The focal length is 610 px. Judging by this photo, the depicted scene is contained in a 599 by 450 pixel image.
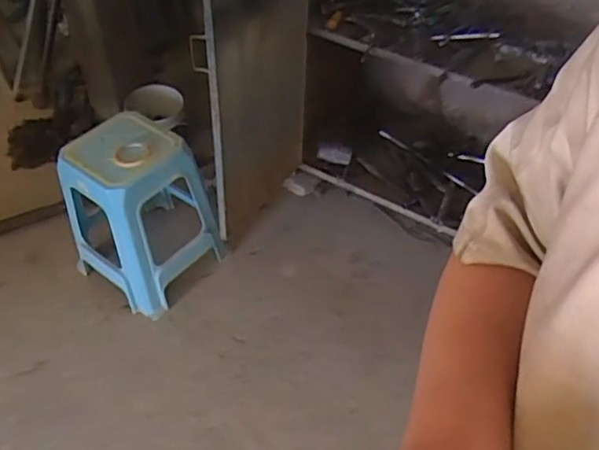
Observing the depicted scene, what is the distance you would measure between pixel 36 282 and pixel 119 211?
629 millimetres

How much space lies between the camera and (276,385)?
1.72 m

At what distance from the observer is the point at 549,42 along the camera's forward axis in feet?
5.52

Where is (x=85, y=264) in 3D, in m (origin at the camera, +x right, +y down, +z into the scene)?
(-0.681, 0.126, 1.926)

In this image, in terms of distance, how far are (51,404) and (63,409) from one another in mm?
40

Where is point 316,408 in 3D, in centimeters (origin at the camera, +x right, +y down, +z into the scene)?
(4.7, 50.7, 167.4)

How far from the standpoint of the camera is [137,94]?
7.173 feet

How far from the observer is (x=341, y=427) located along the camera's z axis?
5.370 ft

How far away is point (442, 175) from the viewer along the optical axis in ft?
6.91

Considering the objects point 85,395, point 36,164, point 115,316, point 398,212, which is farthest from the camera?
point 36,164

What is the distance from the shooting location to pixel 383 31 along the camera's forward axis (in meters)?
1.79

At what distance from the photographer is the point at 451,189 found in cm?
207.2

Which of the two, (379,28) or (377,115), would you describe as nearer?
(379,28)

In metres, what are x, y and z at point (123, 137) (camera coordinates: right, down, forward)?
(-0.492, -0.245, 1.696)

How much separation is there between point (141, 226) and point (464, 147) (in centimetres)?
124.0

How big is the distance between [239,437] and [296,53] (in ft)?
3.99

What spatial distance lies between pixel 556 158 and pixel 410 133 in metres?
1.94

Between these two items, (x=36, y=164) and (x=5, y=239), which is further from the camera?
(x=36, y=164)

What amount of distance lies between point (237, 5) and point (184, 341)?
96.5 centimetres

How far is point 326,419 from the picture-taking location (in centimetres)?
165.3

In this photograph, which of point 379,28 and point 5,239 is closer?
point 379,28

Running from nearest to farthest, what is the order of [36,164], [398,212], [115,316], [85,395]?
[85,395] < [115,316] < [398,212] < [36,164]

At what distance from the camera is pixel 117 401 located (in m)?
1.69
